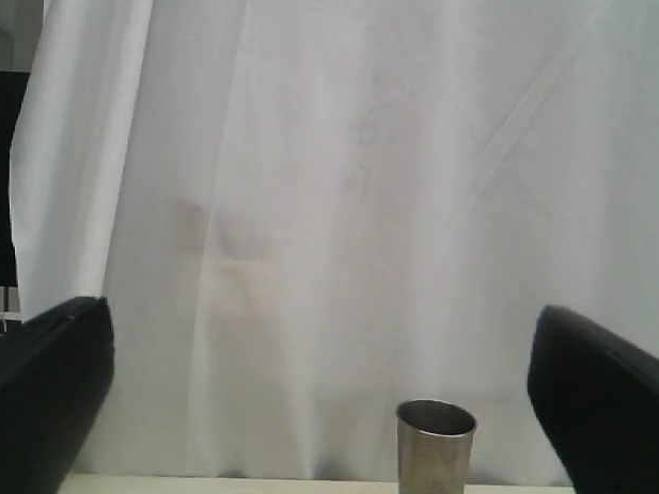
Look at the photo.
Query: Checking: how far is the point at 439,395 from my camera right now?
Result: It's about 72.9 centimeters away.
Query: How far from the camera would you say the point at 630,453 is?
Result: 8.2 centimeters from the camera.
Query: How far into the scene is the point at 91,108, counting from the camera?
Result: Roughly 60.5 centimeters from the viewpoint.
